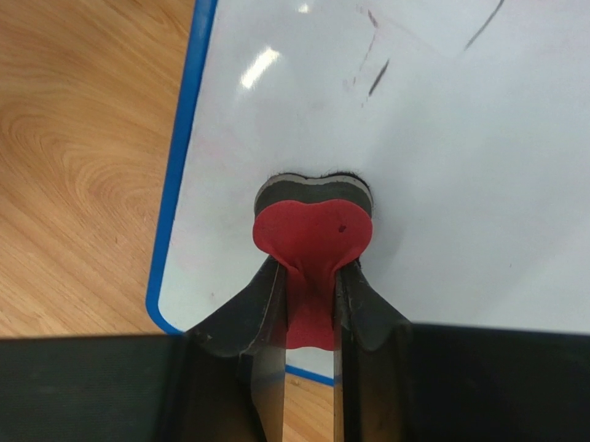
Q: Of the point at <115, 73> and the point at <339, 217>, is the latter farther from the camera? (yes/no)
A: No.
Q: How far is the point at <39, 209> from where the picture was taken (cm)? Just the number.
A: 21.4
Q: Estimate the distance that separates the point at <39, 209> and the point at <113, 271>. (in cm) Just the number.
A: 5.1
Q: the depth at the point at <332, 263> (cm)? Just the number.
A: 12.1
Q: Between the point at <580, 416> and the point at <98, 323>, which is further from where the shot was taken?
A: point at <98, 323>
